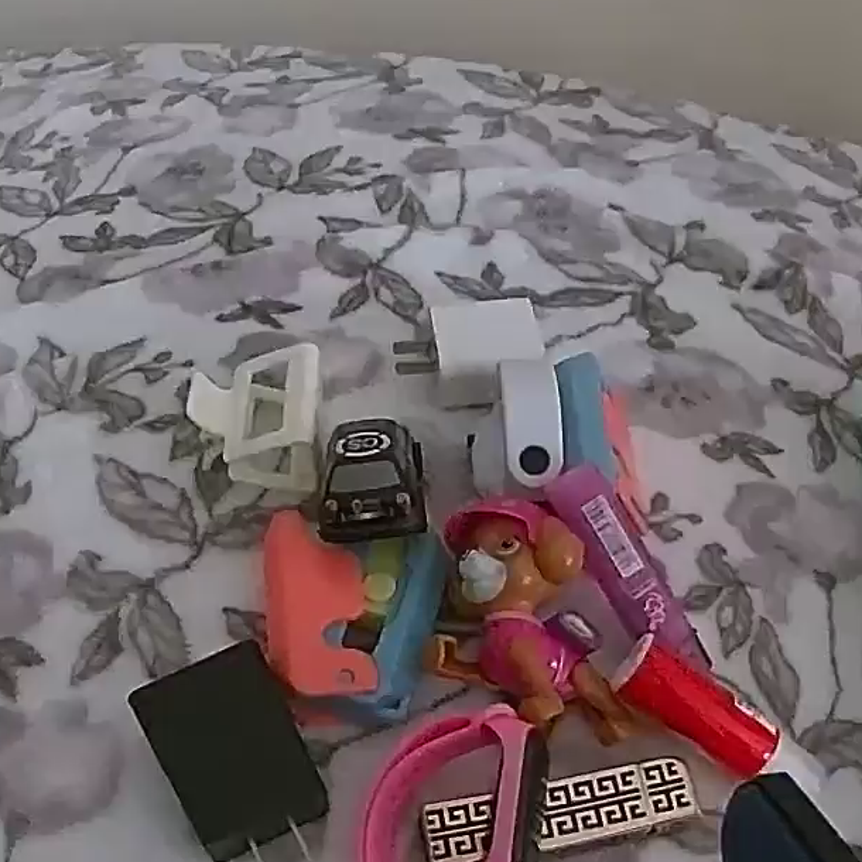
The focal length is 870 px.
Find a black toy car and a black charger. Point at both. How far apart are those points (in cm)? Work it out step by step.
Black toy car: pixel (370, 481), depth ≈ 26.4 cm
Black charger: pixel (226, 751), depth ≈ 23.5 cm
Difference in the image plane ≈ 8.6 cm
Depth difference = 26.4 - 23.5 = 2.9 cm
Straight-line distance = sqrt(difference in the image plane^2 + depth difference^2) = sqrt(8.6^2 + 2.9^2) = 9.1 cm
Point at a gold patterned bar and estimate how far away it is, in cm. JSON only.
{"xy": [615, 801], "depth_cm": 23.1}
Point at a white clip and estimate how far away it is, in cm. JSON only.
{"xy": [255, 409], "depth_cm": 31.6}
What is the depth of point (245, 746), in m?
0.236
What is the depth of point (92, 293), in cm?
37.8
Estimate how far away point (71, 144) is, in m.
0.502
